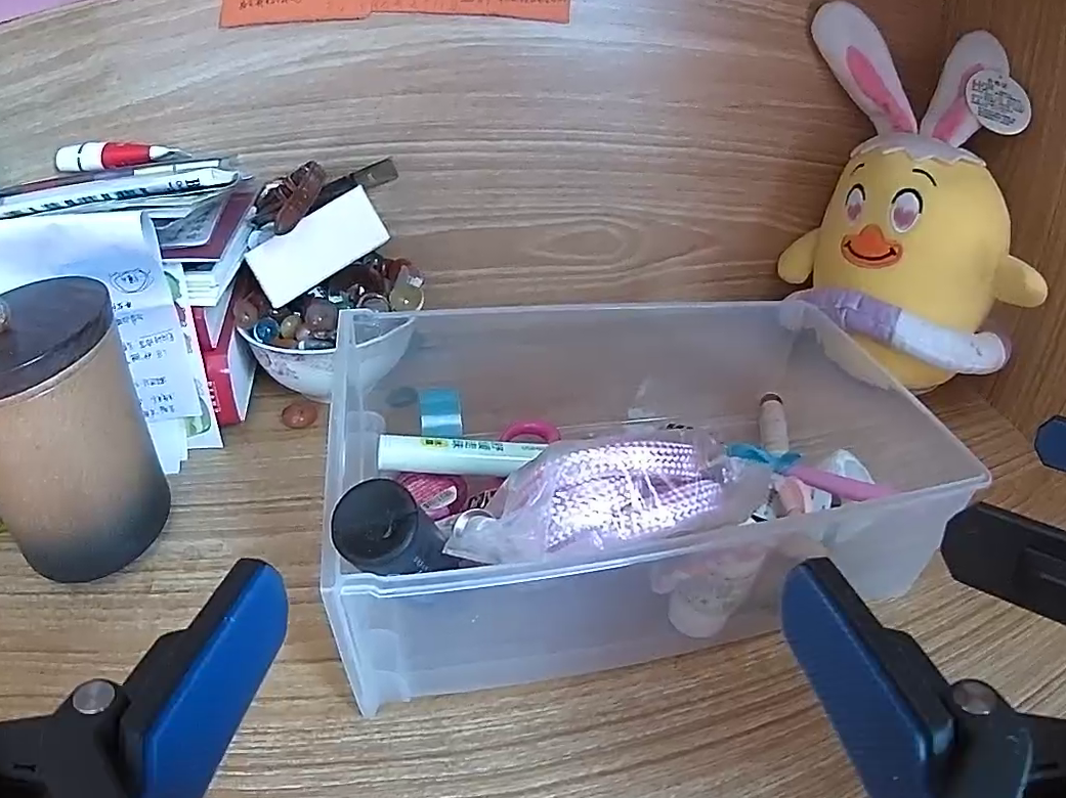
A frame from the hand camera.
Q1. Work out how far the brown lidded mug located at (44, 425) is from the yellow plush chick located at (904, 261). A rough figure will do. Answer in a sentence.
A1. Between the brown lidded mug and the yellow plush chick, the distance is 45 cm.

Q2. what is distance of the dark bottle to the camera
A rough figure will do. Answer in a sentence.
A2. Seen from the camera, the dark bottle lies at a depth of 16 cm.

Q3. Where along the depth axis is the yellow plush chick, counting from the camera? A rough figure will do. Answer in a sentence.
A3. From where the picture was taken, the yellow plush chick is about 34 cm away.

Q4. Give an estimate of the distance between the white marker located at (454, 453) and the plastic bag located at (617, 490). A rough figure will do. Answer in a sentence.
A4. The estimated distance from the plastic bag to the white marker is 12 cm.

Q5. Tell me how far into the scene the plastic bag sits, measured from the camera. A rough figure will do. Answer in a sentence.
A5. The camera sees the plastic bag at a depth of 17 cm.

